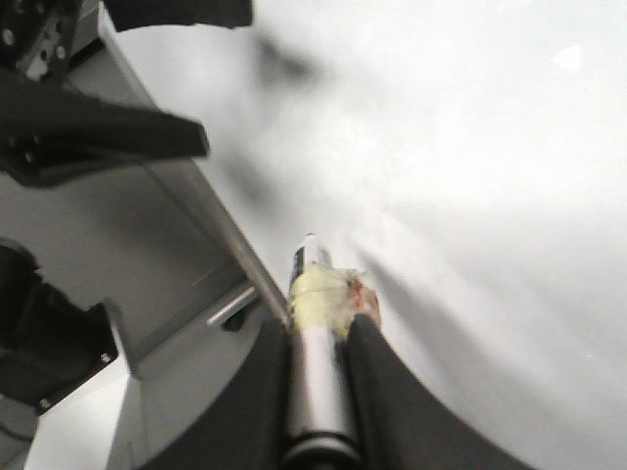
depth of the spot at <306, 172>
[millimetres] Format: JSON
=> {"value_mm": 312}
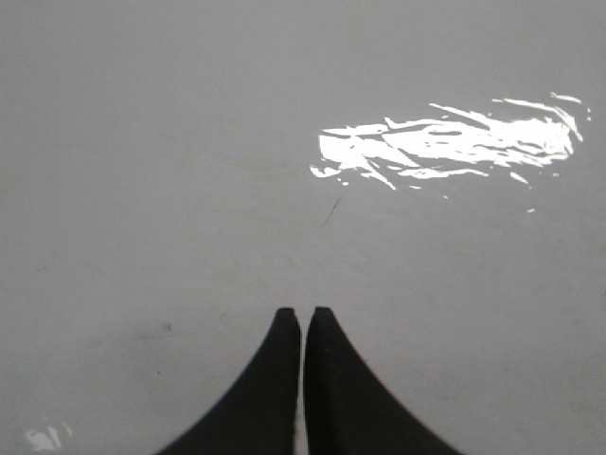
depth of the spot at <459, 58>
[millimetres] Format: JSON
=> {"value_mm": 249}
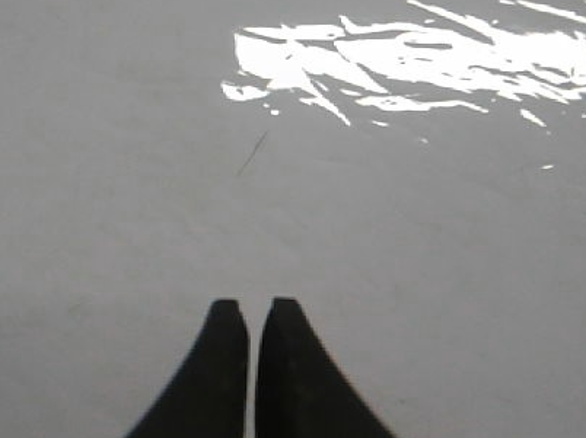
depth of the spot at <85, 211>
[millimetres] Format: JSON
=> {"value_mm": 204}
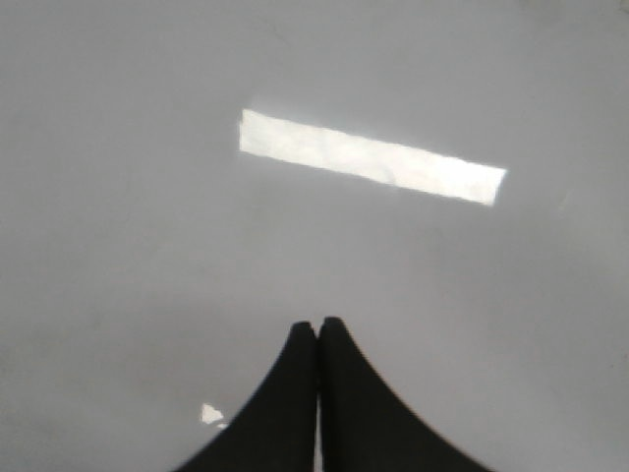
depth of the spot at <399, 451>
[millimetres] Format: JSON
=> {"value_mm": 64}
